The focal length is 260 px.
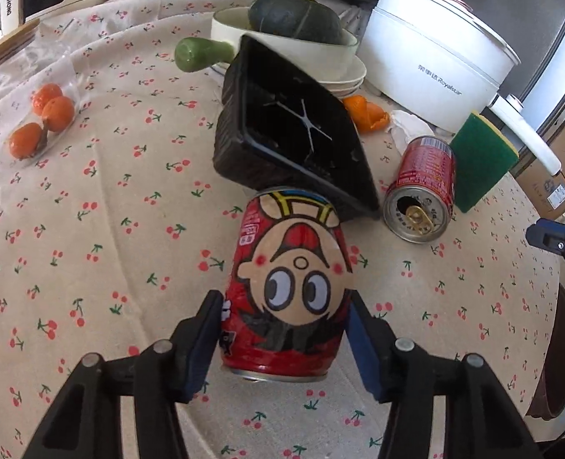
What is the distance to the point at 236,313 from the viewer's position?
0.303 feet

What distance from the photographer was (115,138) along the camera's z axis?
0.176 meters

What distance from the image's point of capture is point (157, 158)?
0.571 ft

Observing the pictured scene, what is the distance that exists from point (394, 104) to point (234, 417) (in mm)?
375

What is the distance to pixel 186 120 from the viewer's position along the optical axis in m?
0.200

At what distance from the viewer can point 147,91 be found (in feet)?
0.703

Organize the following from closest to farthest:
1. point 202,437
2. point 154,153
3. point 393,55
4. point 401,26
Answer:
point 202,437, point 154,153, point 401,26, point 393,55

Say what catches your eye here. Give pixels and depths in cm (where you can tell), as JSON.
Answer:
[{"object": "tilted black plastic tray", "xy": [293, 137]}, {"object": "cherry-print tablecloth", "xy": [106, 241], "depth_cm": 13.5}, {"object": "dark green squash", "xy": [293, 20], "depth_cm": 17.2}]

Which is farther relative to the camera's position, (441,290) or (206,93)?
(206,93)

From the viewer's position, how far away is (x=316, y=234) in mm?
108

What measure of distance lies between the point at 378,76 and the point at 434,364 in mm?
337

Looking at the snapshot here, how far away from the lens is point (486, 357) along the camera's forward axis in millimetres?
136

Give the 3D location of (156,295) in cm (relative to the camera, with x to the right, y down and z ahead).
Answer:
(-7.0, 3.6, 12.8)

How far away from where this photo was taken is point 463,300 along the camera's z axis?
0.159 meters

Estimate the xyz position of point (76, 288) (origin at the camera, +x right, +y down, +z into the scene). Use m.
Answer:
(-0.124, 0.035, 0.115)

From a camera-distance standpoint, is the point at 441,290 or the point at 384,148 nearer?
the point at 441,290

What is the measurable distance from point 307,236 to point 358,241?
0.080 metres

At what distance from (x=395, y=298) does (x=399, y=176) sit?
82 mm
